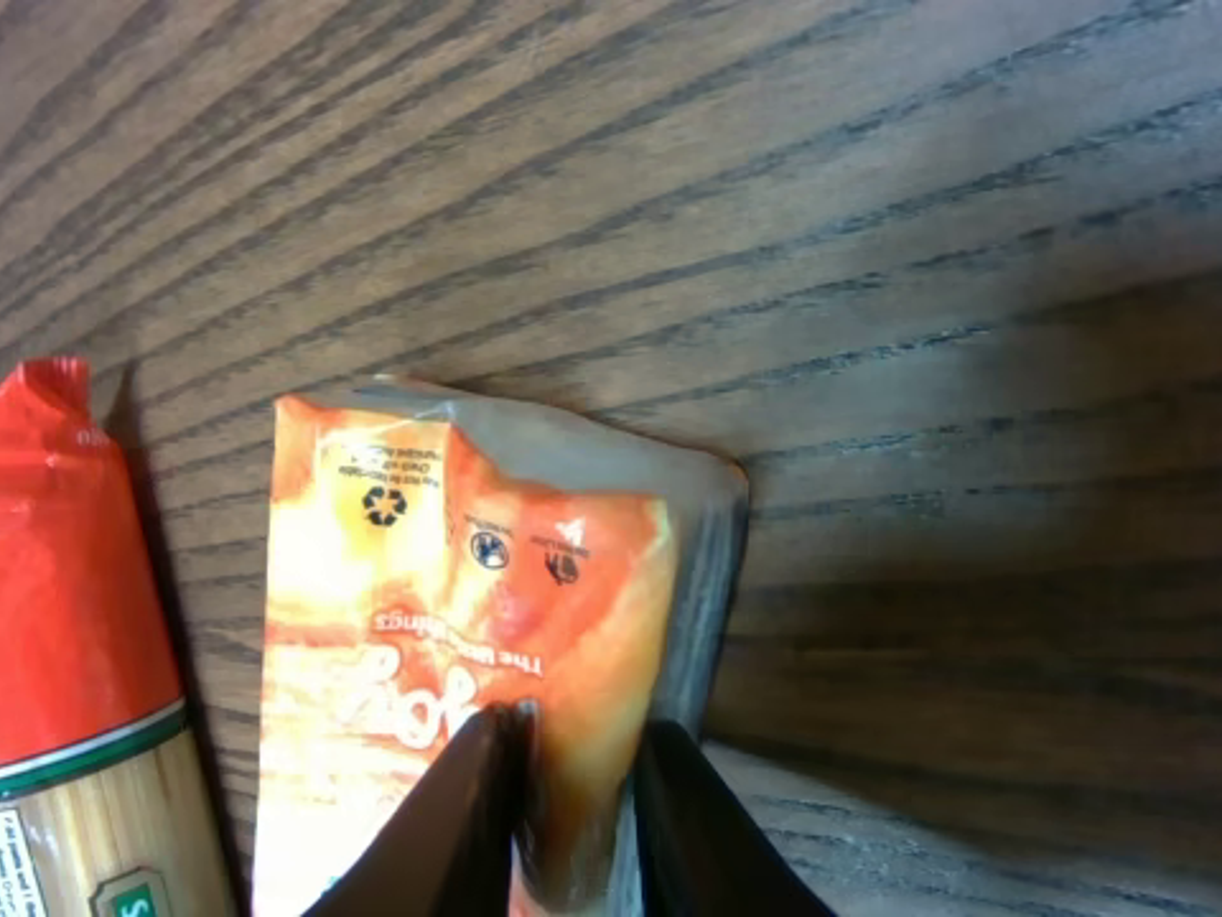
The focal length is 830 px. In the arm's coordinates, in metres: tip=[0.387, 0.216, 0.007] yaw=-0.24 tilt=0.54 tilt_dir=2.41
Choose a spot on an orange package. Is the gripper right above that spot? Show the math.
Orange package: at (474, 584)
Going straight down, the gripper lands at: (576, 758)
Gap right in the image ≈ -0.015 m
Gap up in the image ≈ 0.019 m
Image right, in the arm's axes = (cos(yaw), sin(yaw)) = (cos(-0.24), sin(-0.24)) = (0.971, -0.238)
Image up, in the arm's axes = (-sin(yaw), cos(yaw)) = (0.238, 0.971)
Move = gap right * image right + gap up * image up = -0.015 * (0.971, -0.238) + 0.019 * (0.238, 0.971) = (-0.010, 0.022) m
Target = tip + move = (0.387, 0.216) + (-0.010, 0.022) = (0.377, 0.238) m
Length of the move = sqrt((-0.010)^2 + 0.022^2) = 0.024 m
Lined up (within 0.02 m)? 0.024 >= 0.02, so no
